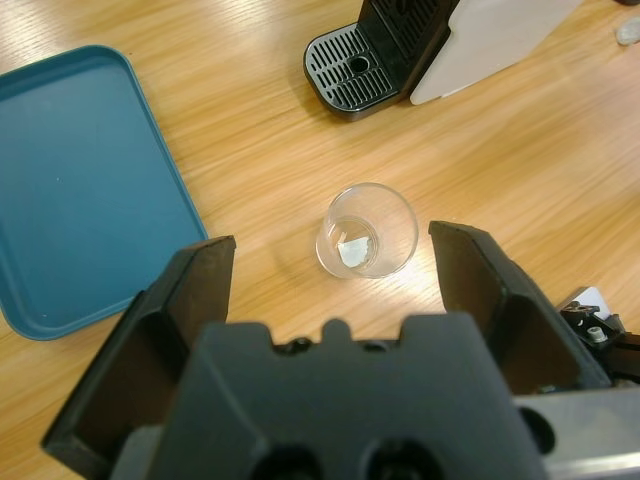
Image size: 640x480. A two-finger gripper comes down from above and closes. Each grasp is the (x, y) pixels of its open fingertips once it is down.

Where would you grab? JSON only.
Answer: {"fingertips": [[359, 181], [409, 272]]}

